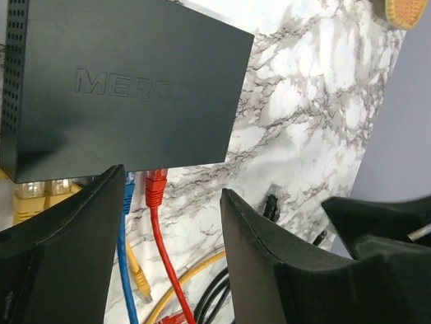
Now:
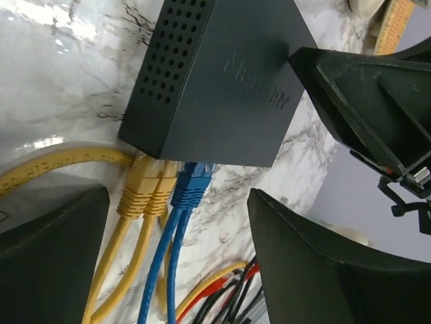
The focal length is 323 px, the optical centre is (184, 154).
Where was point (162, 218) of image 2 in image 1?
hidden
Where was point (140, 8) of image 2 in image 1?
out of view
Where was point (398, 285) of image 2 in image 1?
on the gripper
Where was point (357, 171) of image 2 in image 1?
[402, 145]
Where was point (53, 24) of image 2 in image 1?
out of view
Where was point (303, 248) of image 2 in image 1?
on the gripper
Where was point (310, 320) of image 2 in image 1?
on the gripper
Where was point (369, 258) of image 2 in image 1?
on the gripper
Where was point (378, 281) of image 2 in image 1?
on the gripper
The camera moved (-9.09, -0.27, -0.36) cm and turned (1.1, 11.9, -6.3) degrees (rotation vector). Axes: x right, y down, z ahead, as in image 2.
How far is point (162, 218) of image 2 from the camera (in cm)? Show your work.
In image 1: hidden, so can't triangulate
Depth ≈ 20.1 cm
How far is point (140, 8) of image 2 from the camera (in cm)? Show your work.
In image 1: out of view, so can't triangulate
Depth ≈ 12.8 cm
